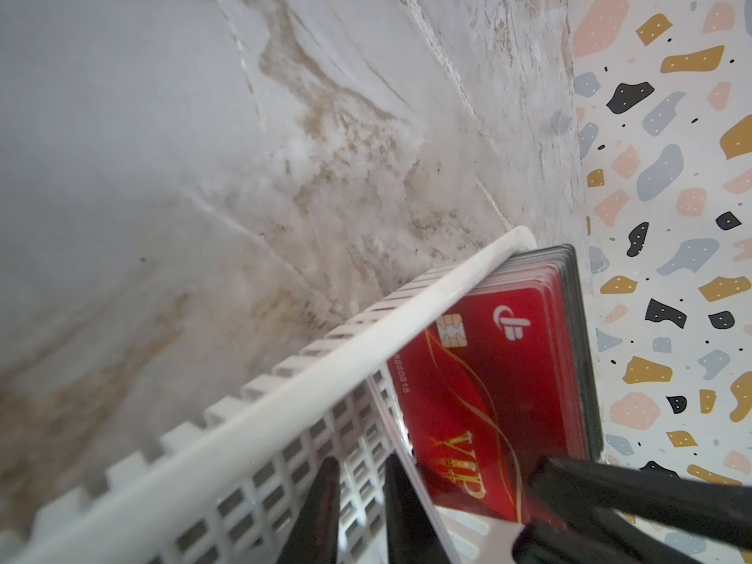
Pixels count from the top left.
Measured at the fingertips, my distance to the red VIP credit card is 5 centimeters.
